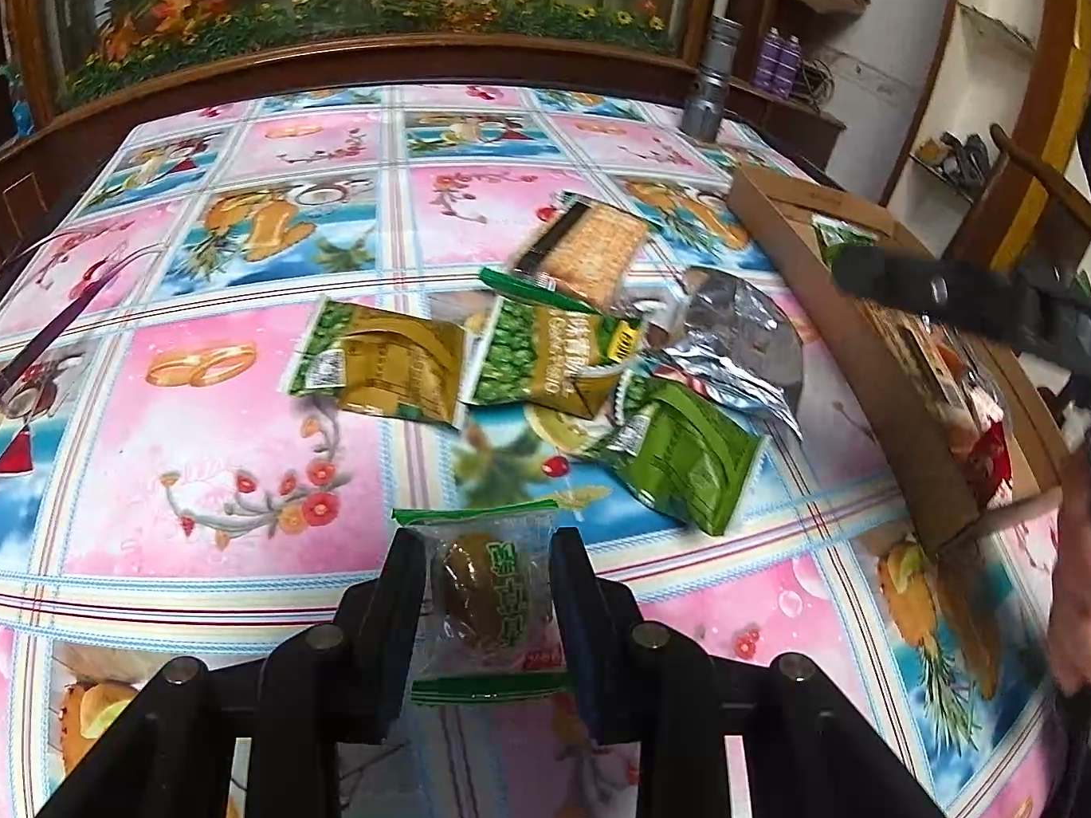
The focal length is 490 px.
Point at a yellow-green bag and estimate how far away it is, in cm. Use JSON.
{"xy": [382, 371], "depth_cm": 16.8}
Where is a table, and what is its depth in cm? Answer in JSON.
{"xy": [235, 435], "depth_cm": 16.3}
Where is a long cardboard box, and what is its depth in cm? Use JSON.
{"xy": [881, 371], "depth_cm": 18.0}
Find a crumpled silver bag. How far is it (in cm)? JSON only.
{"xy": [737, 340], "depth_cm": 18.3}
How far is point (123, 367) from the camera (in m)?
0.179
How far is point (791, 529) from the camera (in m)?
0.154
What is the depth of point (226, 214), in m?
0.266
